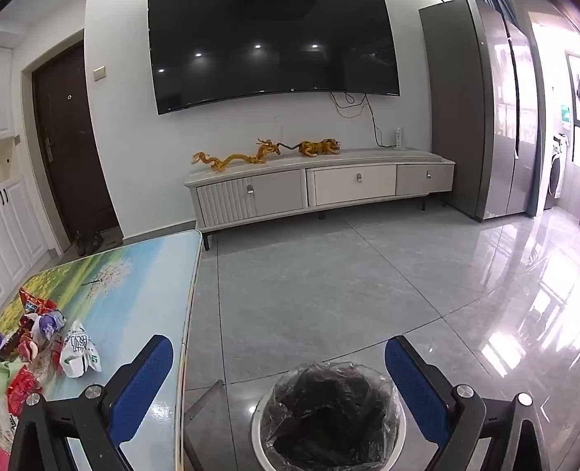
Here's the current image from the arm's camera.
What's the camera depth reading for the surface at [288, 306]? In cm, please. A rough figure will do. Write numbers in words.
ninety-four centimetres

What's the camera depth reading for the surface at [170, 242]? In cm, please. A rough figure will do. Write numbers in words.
forty-seven centimetres

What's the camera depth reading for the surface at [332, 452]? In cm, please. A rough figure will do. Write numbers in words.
thirty-eight centimetres

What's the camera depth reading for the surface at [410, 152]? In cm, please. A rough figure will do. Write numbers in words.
one hundred sixty-five centimetres

